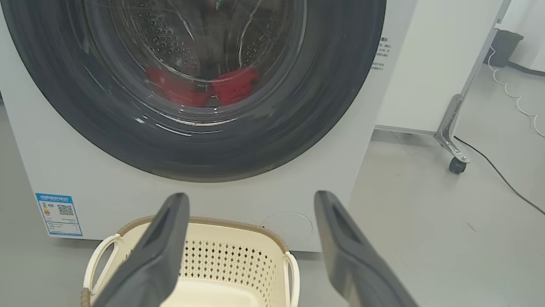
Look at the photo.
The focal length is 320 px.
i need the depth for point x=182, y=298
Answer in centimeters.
53.3 centimeters
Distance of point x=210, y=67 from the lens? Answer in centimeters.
49.6 centimeters
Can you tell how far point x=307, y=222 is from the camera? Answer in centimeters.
59.1 centimeters
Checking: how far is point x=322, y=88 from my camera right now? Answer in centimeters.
42.9 centimeters
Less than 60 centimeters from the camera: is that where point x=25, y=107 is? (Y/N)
Y
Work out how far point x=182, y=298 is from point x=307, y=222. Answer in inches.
9.9 inches
